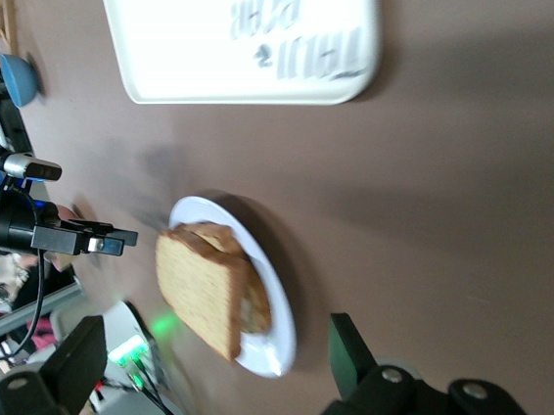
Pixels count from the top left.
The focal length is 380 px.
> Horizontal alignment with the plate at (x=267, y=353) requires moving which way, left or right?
Right
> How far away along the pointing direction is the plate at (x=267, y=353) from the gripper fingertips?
24.0 cm
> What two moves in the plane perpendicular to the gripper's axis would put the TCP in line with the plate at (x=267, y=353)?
Right 4.0 cm, down 16.1 cm
